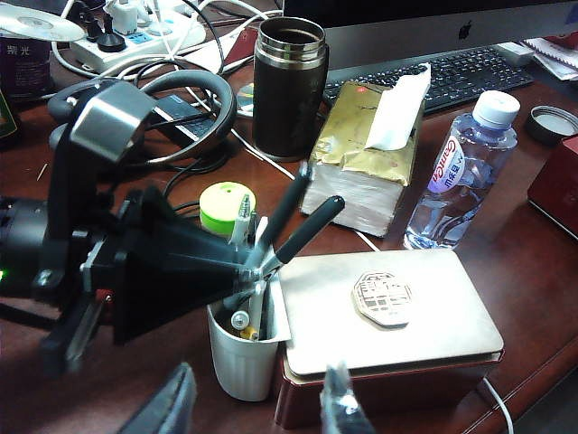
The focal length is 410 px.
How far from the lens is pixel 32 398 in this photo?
0.311 m

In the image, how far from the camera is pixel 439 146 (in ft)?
1.967

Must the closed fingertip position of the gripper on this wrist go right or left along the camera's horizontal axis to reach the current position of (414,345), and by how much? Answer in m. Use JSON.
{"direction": "right", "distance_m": 0.089}

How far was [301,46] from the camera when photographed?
0.447 metres

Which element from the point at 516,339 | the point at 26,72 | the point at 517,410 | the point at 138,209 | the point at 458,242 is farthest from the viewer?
the point at 26,72

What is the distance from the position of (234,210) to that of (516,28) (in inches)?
25.34

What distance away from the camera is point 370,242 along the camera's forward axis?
0.459 metres

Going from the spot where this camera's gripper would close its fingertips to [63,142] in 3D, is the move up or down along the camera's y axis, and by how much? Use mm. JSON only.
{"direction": "up", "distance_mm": 72}

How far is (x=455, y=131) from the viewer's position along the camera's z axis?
36.1cm

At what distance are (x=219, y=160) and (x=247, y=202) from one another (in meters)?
0.246

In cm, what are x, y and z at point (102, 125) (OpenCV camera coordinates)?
(-8.8, -4.2, 19.0)

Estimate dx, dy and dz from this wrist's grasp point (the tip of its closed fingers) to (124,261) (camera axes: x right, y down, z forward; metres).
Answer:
(-0.078, -0.014, 0.114)

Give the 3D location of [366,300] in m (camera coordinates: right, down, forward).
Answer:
(0.051, 0.060, 0.289)

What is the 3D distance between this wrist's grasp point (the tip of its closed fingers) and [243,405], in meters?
0.255

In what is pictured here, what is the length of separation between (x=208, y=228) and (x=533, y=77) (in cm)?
73.5

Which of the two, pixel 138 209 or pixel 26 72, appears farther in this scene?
pixel 26 72

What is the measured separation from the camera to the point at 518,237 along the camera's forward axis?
19.21 inches

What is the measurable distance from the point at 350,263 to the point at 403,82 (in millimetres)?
231

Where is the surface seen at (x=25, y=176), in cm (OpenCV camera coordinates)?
(-31.1, -4.5, 47.9)

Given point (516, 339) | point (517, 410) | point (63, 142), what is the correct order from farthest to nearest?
point (516, 339), point (517, 410), point (63, 142)

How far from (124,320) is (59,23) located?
0.535m

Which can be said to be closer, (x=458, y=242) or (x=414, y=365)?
(x=414, y=365)

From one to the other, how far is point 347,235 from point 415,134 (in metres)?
0.142

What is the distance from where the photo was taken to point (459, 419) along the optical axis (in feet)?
1.095

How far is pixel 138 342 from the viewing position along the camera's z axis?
0.351 meters

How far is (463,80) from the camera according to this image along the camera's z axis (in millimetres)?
724
